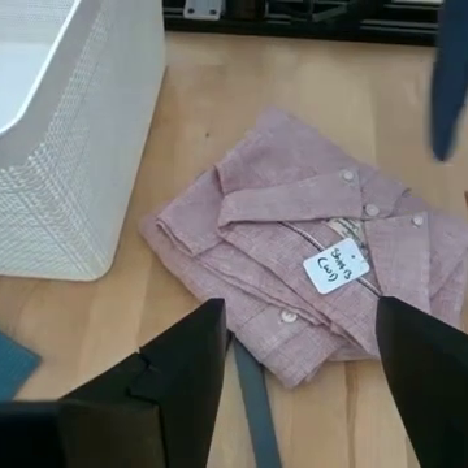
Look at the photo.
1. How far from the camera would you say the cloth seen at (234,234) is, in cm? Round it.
37 cm
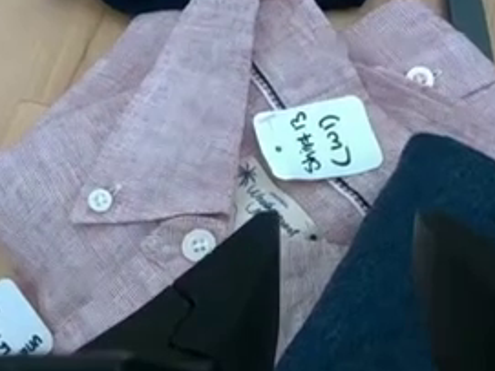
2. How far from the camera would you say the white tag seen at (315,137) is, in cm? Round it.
25 cm
